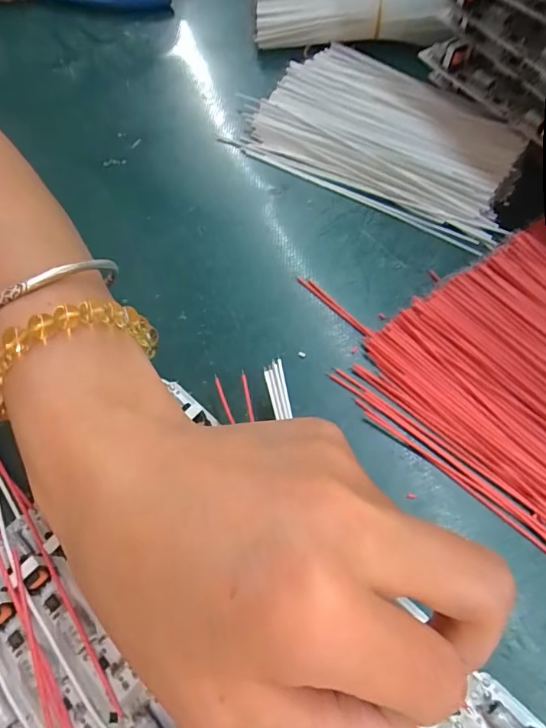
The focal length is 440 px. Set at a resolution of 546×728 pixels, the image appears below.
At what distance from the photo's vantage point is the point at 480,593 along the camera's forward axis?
10.1cm

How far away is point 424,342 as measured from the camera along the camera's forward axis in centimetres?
18.8

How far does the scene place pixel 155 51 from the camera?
299 mm

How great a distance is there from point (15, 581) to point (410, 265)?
0.669 ft

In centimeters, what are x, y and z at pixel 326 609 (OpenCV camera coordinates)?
(1.0, 4.6, 8.2)

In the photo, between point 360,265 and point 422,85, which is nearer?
point 360,265

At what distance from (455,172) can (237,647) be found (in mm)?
223

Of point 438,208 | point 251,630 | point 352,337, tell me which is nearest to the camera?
point 251,630

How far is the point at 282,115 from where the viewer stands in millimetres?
248

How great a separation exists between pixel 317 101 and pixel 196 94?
0.08 meters

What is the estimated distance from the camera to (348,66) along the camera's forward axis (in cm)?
26.2

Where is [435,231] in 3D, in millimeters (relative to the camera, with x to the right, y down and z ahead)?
(81, -66, 218)

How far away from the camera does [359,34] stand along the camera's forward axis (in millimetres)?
271

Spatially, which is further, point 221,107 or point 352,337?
point 221,107

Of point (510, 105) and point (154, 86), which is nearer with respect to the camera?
point (510, 105)

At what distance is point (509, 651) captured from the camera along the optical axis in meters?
0.14

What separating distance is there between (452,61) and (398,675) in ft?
0.94

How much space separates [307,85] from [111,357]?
203 millimetres

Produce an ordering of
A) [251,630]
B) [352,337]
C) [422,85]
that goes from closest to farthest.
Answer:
1. [251,630]
2. [352,337]
3. [422,85]

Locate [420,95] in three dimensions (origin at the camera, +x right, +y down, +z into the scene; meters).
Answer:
(0.084, -0.153, 0.249)

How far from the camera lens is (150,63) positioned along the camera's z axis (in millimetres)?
293

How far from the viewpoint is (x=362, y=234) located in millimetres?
221

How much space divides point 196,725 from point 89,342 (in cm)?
10.8
